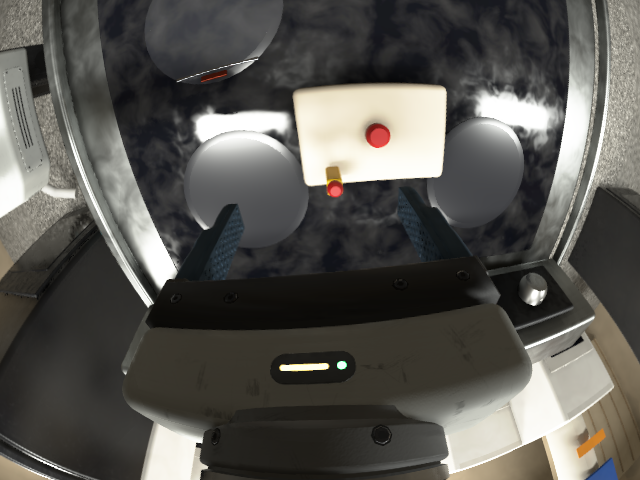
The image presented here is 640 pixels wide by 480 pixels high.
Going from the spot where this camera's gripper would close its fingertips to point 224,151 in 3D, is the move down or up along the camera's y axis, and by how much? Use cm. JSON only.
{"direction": "up", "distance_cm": 9.4}

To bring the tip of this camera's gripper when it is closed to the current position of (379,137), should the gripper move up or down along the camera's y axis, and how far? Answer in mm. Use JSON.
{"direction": "up", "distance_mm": 92}

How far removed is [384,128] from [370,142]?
23 millimetres

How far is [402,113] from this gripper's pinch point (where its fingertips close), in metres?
0.180

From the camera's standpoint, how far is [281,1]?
0.198 m

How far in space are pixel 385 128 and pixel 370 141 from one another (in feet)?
0.074

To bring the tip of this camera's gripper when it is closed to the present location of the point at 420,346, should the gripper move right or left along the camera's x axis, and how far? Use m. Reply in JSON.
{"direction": "right", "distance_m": 0.024}

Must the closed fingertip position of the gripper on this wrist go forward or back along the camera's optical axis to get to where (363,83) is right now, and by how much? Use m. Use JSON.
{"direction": "forward", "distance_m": 0.082}

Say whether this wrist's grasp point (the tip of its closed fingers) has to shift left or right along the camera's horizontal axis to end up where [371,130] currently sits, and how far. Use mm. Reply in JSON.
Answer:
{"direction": "right", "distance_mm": 57}

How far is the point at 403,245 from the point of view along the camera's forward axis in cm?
40.1

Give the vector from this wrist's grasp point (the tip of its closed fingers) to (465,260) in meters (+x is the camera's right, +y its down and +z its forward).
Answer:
(0.049, 0.028, -0.087)

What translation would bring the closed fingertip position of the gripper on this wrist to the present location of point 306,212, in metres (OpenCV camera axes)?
(-0.018, -0.018, 0.202)

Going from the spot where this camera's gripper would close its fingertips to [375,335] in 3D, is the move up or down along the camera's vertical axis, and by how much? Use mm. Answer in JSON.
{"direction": "down", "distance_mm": 44}

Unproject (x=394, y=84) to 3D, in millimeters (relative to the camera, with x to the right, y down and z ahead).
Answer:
(82, -172, 240)

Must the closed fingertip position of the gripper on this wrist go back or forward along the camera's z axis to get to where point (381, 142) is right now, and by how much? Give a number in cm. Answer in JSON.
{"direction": "forward", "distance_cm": 10.3}

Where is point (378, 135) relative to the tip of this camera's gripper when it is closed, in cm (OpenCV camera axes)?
(6.5, -9.3, 9.8)

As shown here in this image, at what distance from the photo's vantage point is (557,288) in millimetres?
352

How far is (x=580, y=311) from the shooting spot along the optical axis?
30.7 centimetres

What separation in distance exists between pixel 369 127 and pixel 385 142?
24 millimetres

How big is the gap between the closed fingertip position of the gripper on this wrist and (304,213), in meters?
0.201
